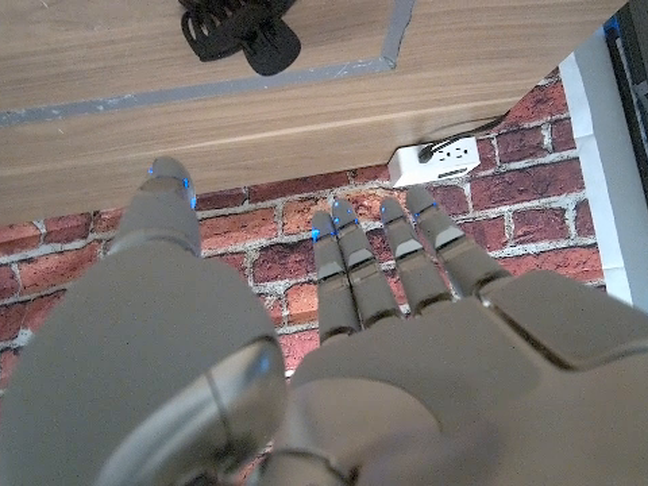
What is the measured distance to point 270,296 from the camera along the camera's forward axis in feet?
1.58

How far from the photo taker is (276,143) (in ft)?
1.36

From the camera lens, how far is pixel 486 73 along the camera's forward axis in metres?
0.34

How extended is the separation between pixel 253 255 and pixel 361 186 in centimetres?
21.9

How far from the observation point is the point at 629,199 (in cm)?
129.0

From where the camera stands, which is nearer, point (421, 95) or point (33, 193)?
point (421, 95)

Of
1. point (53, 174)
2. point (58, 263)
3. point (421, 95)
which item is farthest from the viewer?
point (58, 263)

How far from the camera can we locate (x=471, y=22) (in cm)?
25.9

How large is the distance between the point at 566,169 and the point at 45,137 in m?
0.74

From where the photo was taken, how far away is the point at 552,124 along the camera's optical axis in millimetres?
522

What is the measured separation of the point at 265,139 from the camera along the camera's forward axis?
1.323ft

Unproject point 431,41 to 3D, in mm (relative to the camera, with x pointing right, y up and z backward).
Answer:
(99, 170, -274)

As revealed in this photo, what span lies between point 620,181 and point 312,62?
1.72 meters

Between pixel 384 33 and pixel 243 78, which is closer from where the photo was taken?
pixel 384 33

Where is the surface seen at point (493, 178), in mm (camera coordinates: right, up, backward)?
(317, 110, -546)

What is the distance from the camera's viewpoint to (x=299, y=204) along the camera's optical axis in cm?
53.0

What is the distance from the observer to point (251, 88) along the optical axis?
11.81 inches

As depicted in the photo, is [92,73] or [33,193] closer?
[92,73]

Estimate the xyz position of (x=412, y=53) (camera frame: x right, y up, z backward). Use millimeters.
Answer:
(85, 165, -284)

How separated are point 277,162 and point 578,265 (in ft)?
1.76

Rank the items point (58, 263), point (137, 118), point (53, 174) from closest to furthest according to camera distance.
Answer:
point (137, 118), point (53, 174), point (58, 263)

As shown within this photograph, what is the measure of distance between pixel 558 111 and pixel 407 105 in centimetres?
35.2

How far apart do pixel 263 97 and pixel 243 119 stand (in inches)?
1.76
